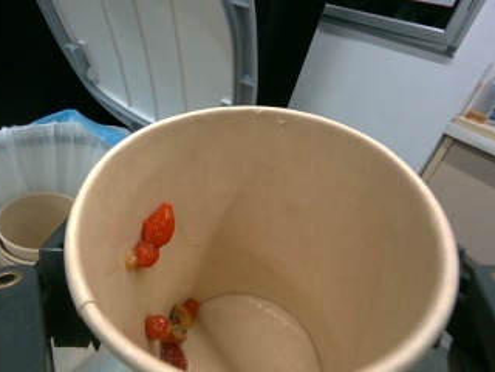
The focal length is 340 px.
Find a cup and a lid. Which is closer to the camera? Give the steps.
Cup: pixel (308, 251), depth ≈ 13.1 cm
Lid: pixel (161, 53), depth ≈ 23.0 cm
Compare the depths: 13.1 < 23.0
Closer: cup
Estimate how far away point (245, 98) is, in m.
0.197
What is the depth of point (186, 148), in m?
0.110
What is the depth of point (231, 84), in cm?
20.2
